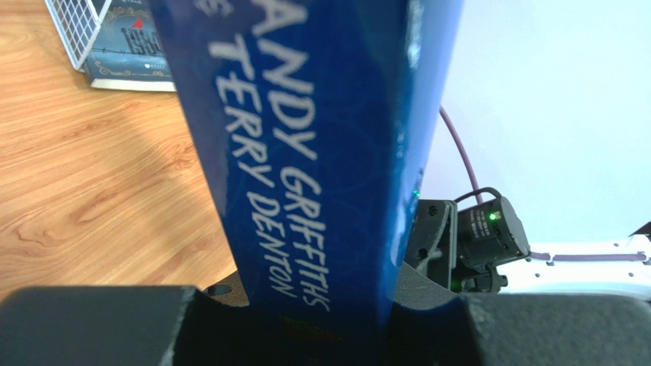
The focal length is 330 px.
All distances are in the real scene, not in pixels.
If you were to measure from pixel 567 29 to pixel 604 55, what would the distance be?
0.077 metres

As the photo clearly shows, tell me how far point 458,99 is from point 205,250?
562 mm

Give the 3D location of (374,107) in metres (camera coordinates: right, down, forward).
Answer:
(0.006, -0.010, 0.043)

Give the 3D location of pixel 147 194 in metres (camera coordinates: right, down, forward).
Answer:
(-0.212, 0.010, 0.380)

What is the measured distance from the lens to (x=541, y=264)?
35.8 cm

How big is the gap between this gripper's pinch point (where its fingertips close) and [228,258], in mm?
313

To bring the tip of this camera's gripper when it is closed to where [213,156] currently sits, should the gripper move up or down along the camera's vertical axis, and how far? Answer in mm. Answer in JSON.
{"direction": "up", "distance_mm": 24}

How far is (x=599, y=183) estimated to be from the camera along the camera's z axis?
0.645 metres

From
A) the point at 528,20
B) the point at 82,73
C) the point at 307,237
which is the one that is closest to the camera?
the point at 307,237

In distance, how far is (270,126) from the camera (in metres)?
0.049

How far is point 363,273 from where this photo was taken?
0.062 metres

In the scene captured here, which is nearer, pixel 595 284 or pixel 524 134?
pixel 595 284

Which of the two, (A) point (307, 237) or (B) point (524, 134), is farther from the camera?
(B) point (524, 134)

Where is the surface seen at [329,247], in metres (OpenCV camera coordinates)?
(0.000, 0.011, 0.061)

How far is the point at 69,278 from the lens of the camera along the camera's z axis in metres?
0.298

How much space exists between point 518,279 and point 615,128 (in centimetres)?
45.2

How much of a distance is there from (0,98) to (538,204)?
2.850 feet

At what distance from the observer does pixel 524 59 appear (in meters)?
0.609

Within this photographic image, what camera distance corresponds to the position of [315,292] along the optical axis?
70mm

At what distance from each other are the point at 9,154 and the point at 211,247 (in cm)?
21.2

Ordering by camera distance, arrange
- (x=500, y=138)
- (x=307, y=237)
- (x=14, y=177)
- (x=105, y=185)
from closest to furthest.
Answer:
(x=307, y=237)
(x=14, y=177)
(x=105, y=185)
(x=500, y=138)

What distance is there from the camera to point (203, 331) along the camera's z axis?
31mm

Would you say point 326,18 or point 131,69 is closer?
point 326,18

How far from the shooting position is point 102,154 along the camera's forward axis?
0.361m

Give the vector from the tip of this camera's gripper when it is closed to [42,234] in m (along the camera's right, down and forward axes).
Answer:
(-0.261, 0.025, 0.147)

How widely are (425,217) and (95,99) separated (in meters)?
0.389

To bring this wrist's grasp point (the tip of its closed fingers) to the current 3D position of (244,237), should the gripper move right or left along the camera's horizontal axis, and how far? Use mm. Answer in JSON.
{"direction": "left", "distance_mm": 17}
